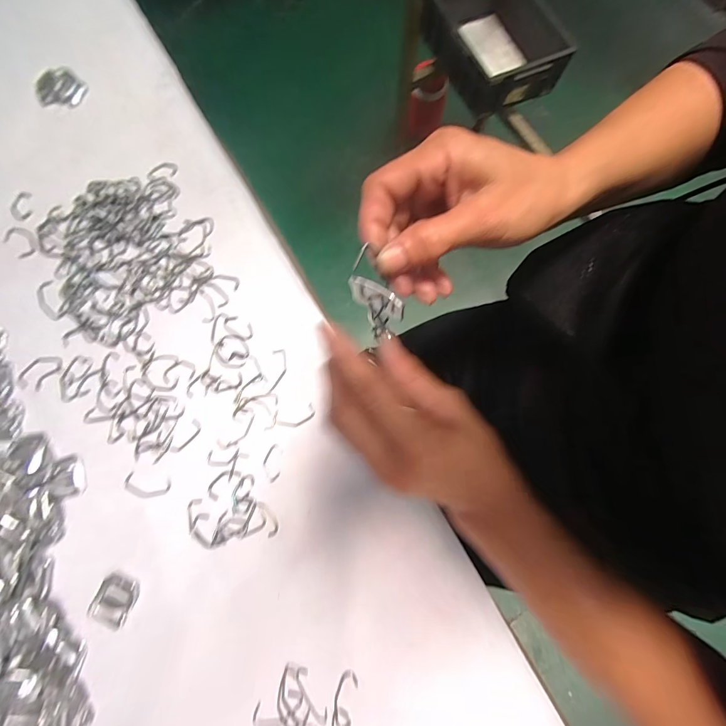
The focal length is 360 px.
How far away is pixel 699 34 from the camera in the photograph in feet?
5.088

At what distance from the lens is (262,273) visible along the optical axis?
0.362 meters

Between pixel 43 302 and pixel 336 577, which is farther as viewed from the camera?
pixel 43 302

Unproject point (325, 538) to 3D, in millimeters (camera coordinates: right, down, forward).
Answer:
(-32, 148, 302)

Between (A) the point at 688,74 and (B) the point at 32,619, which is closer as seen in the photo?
(A) the point at 688,74

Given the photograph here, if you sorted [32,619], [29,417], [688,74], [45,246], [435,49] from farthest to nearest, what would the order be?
[435,49] > [45,246] > [29,417] > [32,619] > [688,74]

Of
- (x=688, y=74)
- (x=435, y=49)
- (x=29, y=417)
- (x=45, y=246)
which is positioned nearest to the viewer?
(x=688, y=74)

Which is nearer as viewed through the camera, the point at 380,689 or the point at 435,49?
the point at 380,689

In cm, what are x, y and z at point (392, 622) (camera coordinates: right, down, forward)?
(2.3, 20.6, 28.6)

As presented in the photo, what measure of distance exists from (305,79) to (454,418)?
6.559 ft

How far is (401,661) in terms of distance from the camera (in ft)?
0.915

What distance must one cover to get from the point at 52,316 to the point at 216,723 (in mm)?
375

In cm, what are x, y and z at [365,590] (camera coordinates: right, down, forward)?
(0.2, 18.6, 29.3)

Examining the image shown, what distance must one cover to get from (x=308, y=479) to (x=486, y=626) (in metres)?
0.182

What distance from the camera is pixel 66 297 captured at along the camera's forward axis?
0.351m

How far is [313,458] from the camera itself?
317mm

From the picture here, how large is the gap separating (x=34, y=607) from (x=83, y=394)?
0.552ft

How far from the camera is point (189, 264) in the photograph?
36.3 centimetres

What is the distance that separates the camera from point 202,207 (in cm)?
37.8

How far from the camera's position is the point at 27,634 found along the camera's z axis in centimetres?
27.4

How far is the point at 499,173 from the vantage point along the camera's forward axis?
0.570 feet

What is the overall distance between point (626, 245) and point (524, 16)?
121.1 cm

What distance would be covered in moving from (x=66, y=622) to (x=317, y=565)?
20.1 centimetres
